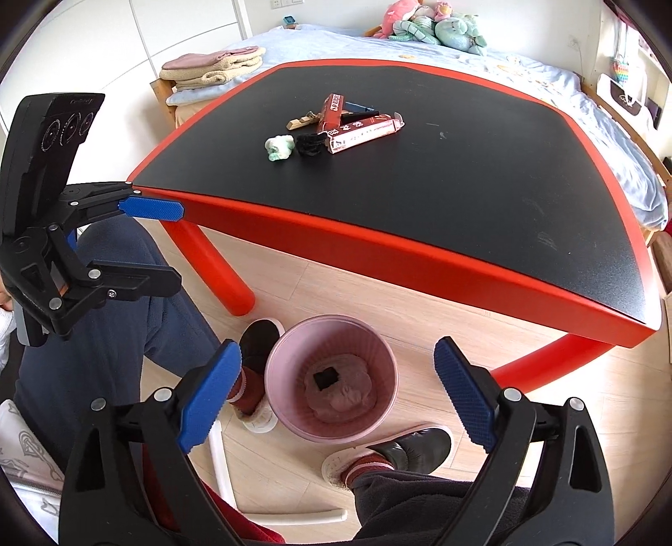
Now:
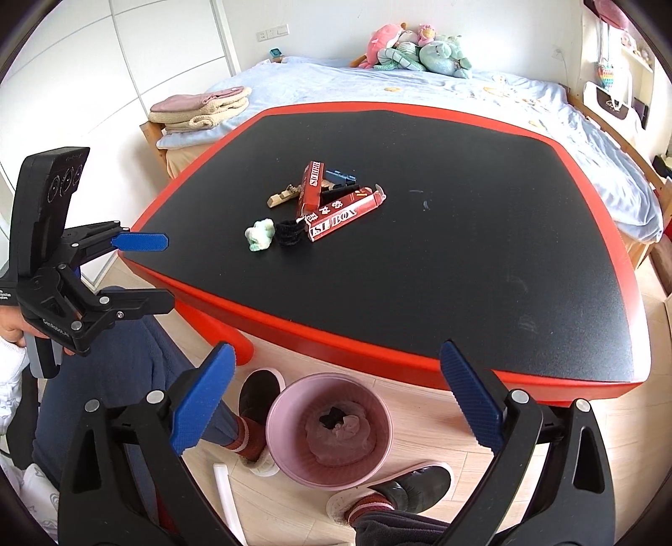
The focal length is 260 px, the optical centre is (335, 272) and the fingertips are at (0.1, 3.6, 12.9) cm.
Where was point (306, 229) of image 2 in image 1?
[326, 143]
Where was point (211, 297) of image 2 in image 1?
[227, 202]
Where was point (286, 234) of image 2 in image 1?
[308, 143]
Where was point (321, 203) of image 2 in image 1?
[341, 123]
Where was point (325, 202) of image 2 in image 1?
[345, 122]
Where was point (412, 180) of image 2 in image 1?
[429, 116]
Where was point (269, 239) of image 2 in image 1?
[289, 150]
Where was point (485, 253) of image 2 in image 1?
[501, 177]
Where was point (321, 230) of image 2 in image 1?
[342, 143]
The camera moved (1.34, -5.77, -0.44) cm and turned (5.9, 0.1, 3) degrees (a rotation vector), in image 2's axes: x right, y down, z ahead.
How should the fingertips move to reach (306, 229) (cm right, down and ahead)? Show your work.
Match in image 1: (326, 143)
Lens distortion: too large to triangulate
Estimated depth ~ 23.9 cm
Right of the camera = (x - centre x) * depth / focal length = (306 - 335) * 23.9 / 260 = -2.7 cm
Down from the camera = (y - centre y) * depth / focal length = (229 - 272) * 23.9 / 260 = -4.0 cm
Offset = (right, down, depth) - fingertips = (-2.7, -4.0, 23.9) - (0.1, 3.6, 12.9) = (-2.8, -7.6, 11.0) cm
Between the fingers? no
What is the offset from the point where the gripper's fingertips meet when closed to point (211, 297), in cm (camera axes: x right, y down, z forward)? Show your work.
Match in image 1: (227, 202)
Lens distortion: too large to triangulate
Estimated depth ~ 21.6 cm
Right of the camera ~ -11.2 cm
Down from the camera ~ 2.2 cm
Offset = (right, down, depth) - fingertips = (-11.2, 2.2, 21.6) - (0.1, 3.6, 12.9) = (-11.3, -1.4, 8.7) cm
Between the fingers? no
